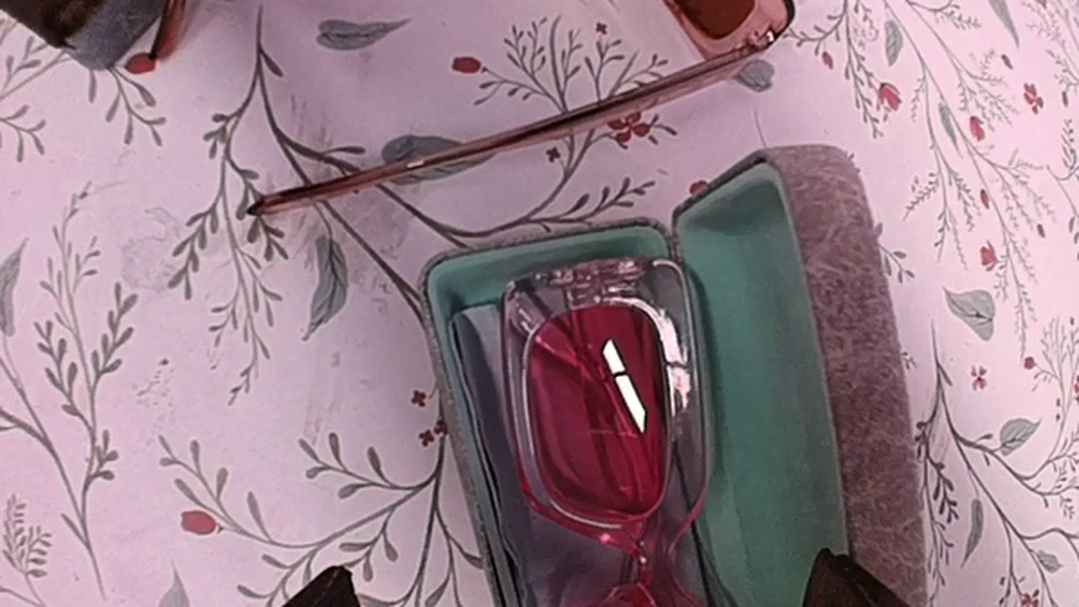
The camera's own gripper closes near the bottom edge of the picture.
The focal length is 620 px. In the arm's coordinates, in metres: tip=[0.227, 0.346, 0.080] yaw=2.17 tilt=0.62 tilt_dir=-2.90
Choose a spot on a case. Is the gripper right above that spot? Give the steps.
Case: at (775, 510)
Where the gripper would land: (534, 526)
Gap right in the picture: about 0.046 m
Gap up in the picture: about 0.007 m
Picture right, in the arm's axes = (cos(yaw), sin(yaw)) = (cos(2.17), sin(2.17)) = (-0.564, 0.826)
Picture up, in the arm's axes = (-sin(yaw), cos(yaw)) = (-0.826, -0.564)
Move = gap right * picture right + gap up * picture up = 0.046 * (-0.564, 0.826) + 0.007 * (-0.826, -0.564) = (-0.032, 0.034) m
New position = tip + move = (0.227, 0.346) + (-0.032, 0.034) = (0.195, 0.380) m
Distance to move = sqrt((-0.032)^2 + 0.034^2) = 0.047 m
Lined up (within 0.02 m)? 0.047 >= 0.02, so no
